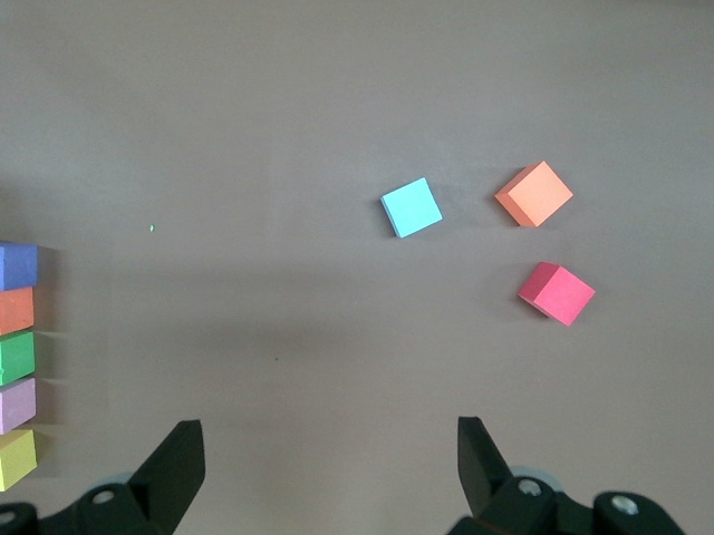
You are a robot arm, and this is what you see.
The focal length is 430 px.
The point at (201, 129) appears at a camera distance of 60.2 cm.
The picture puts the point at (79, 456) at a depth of 65.6 cm.
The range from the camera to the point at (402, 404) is 64.9 cm.
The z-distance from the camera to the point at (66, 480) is 66.0 cm.
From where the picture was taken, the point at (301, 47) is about 59.0 cm away.
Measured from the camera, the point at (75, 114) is 59.9 cm away.
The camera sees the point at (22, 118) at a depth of 59.9 cm.
